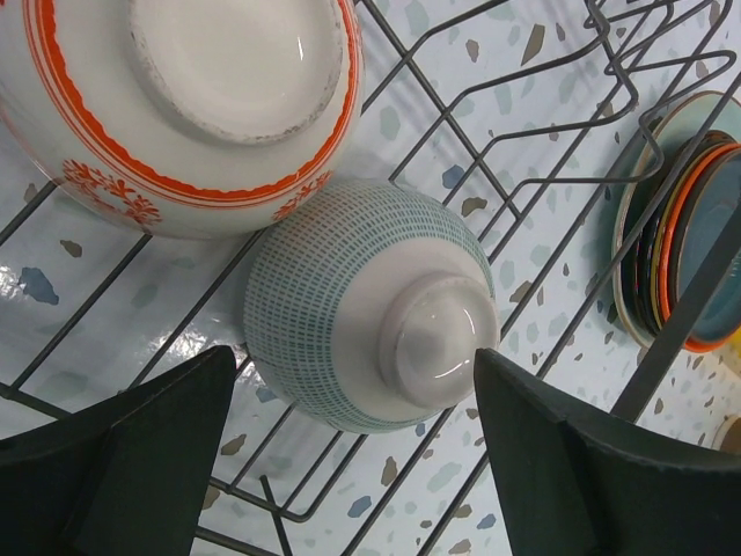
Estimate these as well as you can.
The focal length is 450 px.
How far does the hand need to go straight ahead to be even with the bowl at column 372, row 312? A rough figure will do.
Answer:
~1cm
